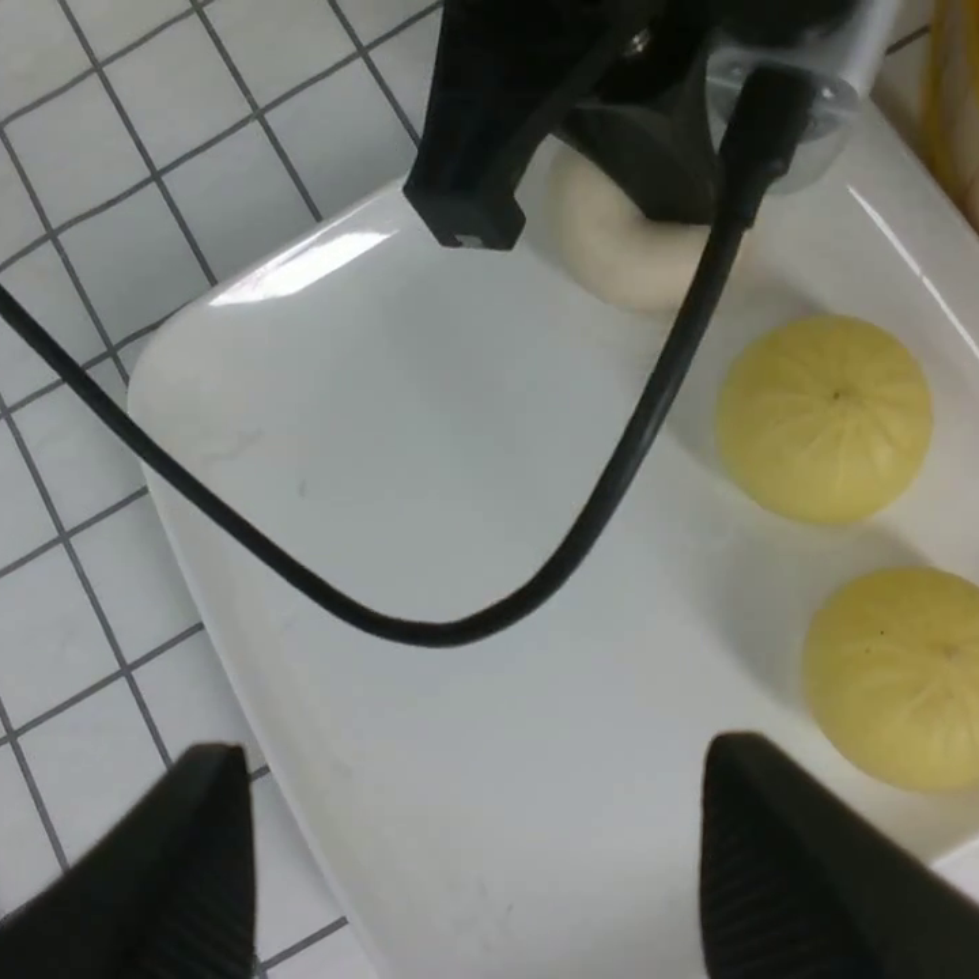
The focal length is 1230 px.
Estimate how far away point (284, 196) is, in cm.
41.8
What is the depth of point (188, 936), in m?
0.10
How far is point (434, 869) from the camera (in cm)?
34.9
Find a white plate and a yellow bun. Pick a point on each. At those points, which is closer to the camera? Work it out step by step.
White plate: at (386, 389), depth ≈ 38.7 cm
Yellow bun: at (827, 403), depth ≈ 31.8 cm
Compare the depths: 31.8 < 38.7
Answer: yellow bun
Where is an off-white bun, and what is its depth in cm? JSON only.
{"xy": [628, 256], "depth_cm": 33.4}
